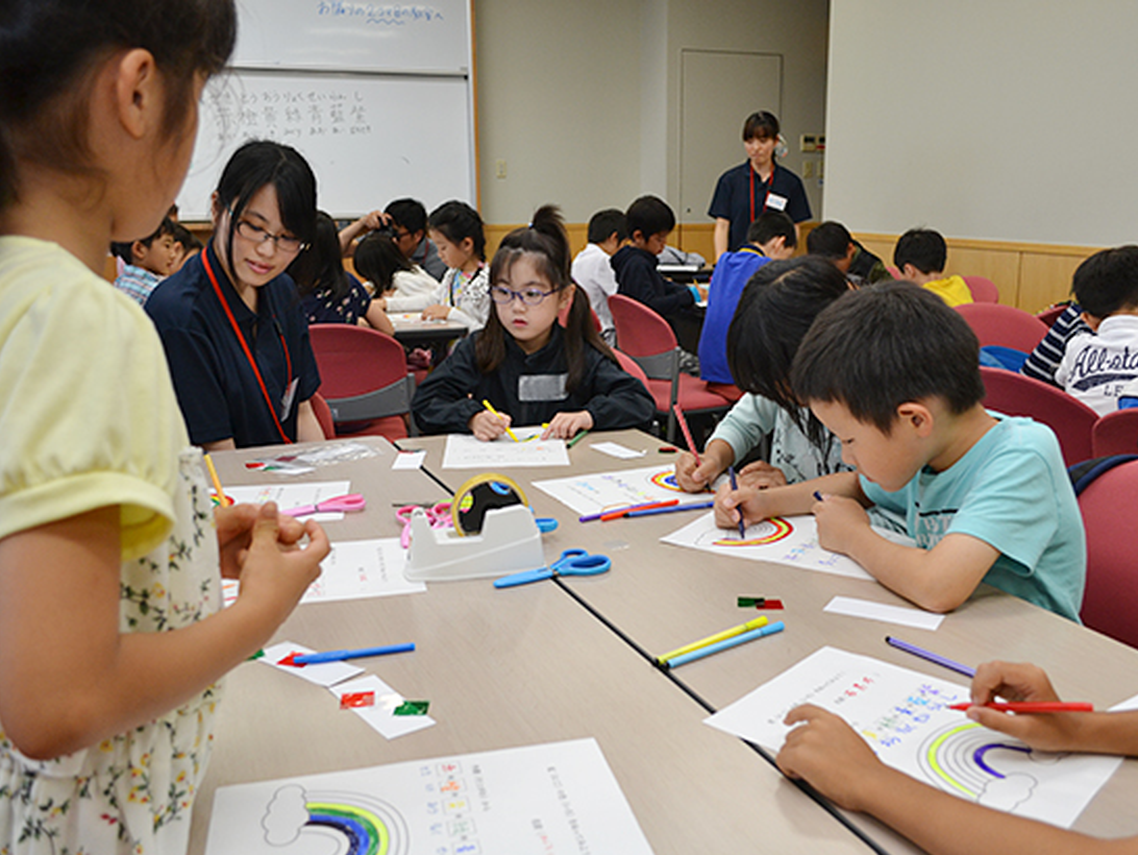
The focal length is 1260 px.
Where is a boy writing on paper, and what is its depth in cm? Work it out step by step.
Pixel: (924, 461)
Endpoints: (811, 328), (1066, 616)
Size in pixels = sqrt((1066 - 811)^2 + (616 - 328)^2) = 385 px
Actual size ≈ 40.9 cm
Distance = focal length * actual size / size in pixels = 1260 * 40.9 / 385 = 133.9 cm
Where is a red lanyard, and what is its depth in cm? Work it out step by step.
Pixel: (244, 345)
Endpoints: (203, 251), (288, 443)
Size in pixels = sqrt((288 - 203)^2 + (443 - 251)^2) = 210 px
Actual size ≈ 32.9 cm
Distance = focal length * actual size / size in pixels = 1260 * 32.9 / 210 = 197.4 cm
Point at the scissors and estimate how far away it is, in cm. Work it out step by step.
Pixel: (559, 570)
Endpoints: (492, 584), (609, 559)
Size in pixels = sqrt((609 - 492)^2 + (584 - 559)^2) = 120 px
Actual size ≈ 13.1 cm
Distance = focal length * actual size / size in pixels = 1260 * 13.1 / 120 = 137.6 cm
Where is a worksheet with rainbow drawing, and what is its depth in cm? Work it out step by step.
Pixel: (922, 735)
Endpoints: (763, 685), (1097, 789)
Size in pixels = sqrt((1097 - 763)^2 + (789 - 685)^2) = 350 px
Actual size ≈ 28.3 cm
Distance = focal length * actual size / size in pixels = 1260 * 28.3 / 350 = 101.9 cm
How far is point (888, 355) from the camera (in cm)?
132.2
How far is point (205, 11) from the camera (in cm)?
81.8
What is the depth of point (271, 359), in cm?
210.4
